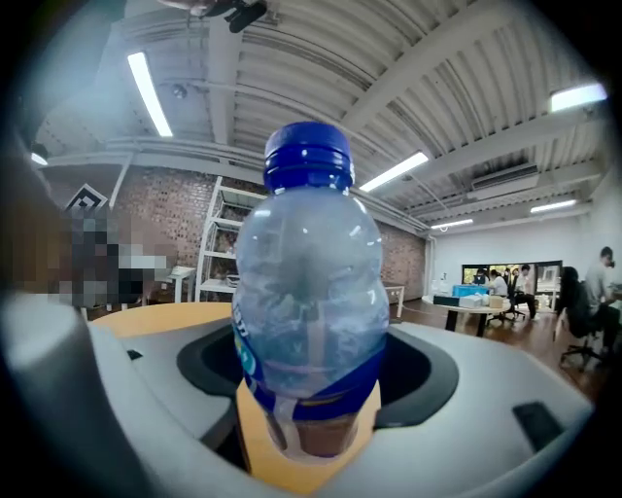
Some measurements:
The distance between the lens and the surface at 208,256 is 194.3 cm.
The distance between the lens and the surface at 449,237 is 370.2 cm.
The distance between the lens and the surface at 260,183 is 242.5 cm.
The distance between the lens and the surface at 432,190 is 272.7 cm.
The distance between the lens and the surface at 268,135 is 195.7 cm.
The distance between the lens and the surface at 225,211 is 215.3 cm.
